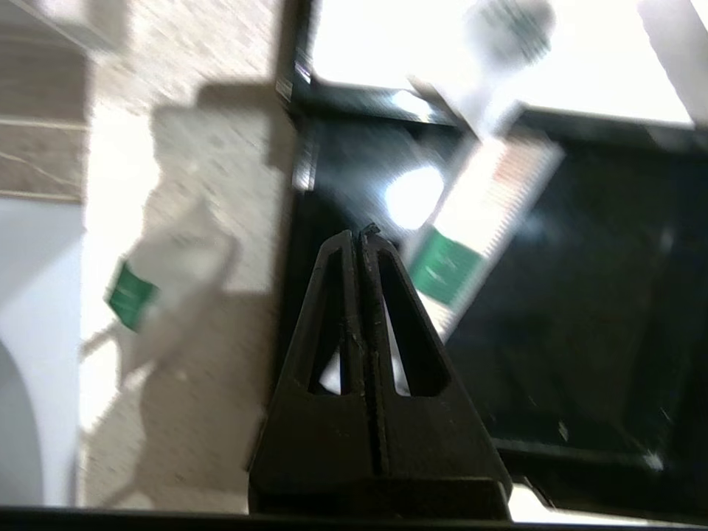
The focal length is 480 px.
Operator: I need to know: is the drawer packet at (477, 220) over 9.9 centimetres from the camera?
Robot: yes
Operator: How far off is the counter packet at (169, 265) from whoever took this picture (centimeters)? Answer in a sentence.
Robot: From the viewpoint of this photo, the counter packet at (169, 265) is 20.0 centimetres away.
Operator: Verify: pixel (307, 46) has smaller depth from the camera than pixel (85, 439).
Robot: yes
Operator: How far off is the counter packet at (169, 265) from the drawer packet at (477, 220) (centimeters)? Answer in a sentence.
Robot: distance from the drawer packet at (477, 220) to the counter packet at (169, 265) is roughly 13.8 centimetres
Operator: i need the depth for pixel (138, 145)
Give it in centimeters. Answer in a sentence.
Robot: The camera is separated from pixel (138, 145) by 22.5 centimetres.
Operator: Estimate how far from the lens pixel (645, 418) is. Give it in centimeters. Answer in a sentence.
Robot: The picture puts pixel (645, 418) at a depth of 24.7 centimetres.
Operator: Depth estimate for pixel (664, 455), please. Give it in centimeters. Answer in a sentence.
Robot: From the lens, pixel (664, 455) is about 24.9 centimetres away.
